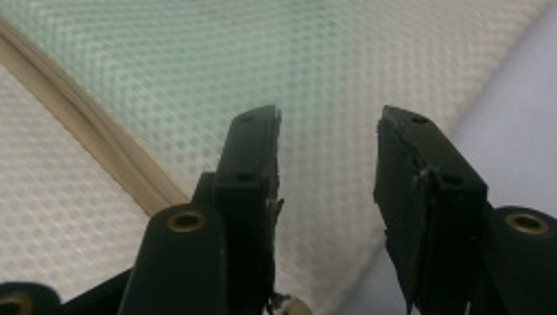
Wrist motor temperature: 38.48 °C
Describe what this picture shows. A black two-fingered gripper is held over a pale, mesh-textured material with a beige strip running diagonally across it on the left.
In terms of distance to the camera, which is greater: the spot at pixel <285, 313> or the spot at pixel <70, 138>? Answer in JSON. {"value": "spot at pixel <70, 138>"}
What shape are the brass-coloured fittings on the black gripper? Round, like rings
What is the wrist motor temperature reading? The wrist motor temperature is 38.48 °C.
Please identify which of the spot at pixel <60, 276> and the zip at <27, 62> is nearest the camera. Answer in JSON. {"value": "spot at pixel <60, 276>"}
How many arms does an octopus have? Eight
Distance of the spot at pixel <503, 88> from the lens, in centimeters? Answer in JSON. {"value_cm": 16.1}
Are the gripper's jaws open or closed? Open
